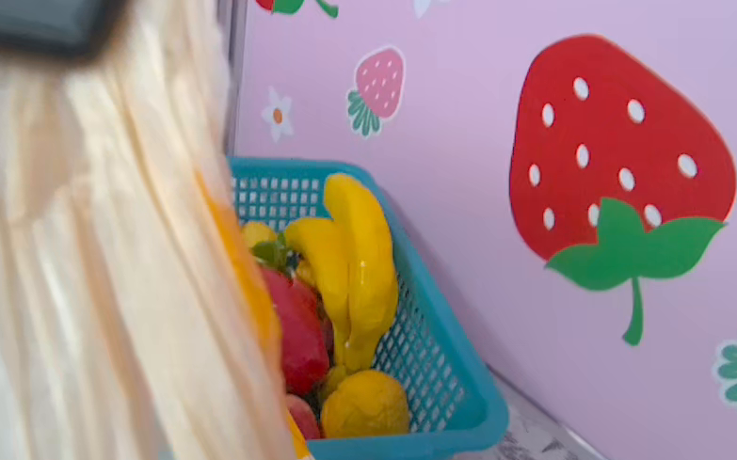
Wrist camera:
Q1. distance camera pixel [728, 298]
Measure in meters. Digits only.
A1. 0.478

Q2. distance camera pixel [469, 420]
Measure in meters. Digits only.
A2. 0.416

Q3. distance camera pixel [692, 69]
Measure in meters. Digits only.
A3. 0.468

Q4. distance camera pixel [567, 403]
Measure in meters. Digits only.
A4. 0.580

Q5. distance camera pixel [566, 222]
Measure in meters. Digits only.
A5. 0.551

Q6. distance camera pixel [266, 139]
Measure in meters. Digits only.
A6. 0.817

